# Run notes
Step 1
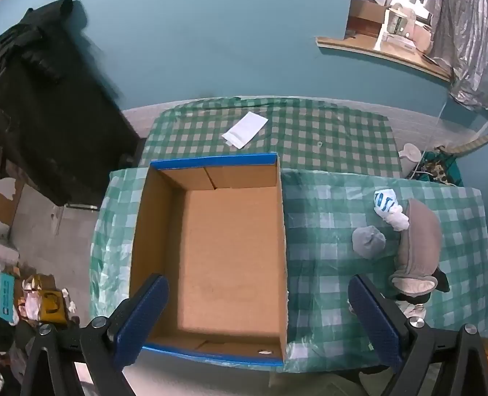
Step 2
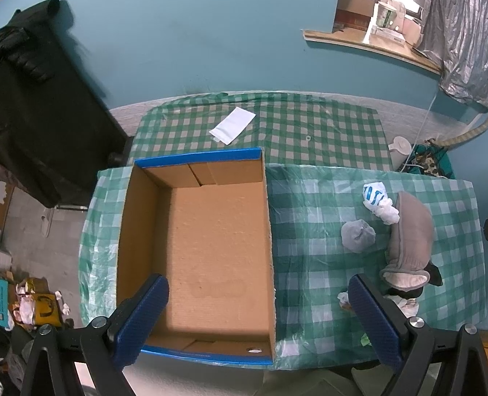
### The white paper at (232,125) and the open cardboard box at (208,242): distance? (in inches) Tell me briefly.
~26.0 in

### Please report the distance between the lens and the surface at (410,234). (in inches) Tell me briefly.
That's 12.3 in.

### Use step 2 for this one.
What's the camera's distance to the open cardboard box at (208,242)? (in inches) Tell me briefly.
Somewhere near 15.6 in.

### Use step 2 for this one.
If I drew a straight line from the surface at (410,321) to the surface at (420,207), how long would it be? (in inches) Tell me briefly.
Approximately 16.5 in.

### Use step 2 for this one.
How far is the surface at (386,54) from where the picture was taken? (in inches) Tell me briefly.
Roughly 23.5 in.

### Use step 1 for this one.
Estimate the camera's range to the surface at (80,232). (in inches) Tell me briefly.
Close to 49.8 in.

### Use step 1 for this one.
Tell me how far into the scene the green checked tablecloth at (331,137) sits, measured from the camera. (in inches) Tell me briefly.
I'd say 34.8 in.

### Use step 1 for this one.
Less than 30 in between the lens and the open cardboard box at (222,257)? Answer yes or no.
yes

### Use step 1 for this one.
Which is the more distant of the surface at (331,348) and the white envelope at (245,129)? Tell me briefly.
The white envelope at (245,129) is farther.

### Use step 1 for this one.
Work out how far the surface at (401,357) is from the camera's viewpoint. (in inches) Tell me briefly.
About 1.9 in from the camera.

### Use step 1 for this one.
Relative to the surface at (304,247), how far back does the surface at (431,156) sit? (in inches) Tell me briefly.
25.0 in, approximately.

